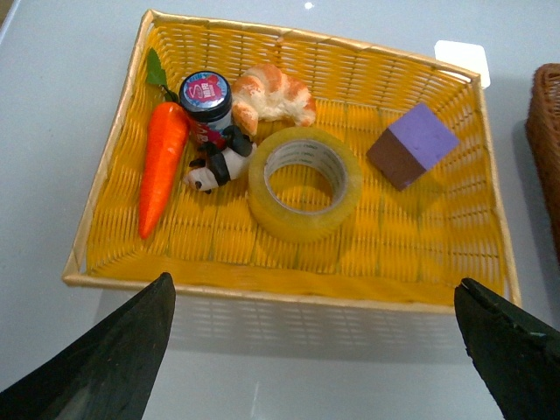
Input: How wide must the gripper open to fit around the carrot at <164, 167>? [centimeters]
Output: 3.0 centimeters
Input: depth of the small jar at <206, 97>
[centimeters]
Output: 30.7 centimeters
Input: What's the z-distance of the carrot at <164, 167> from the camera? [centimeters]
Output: 33.6 centimeters
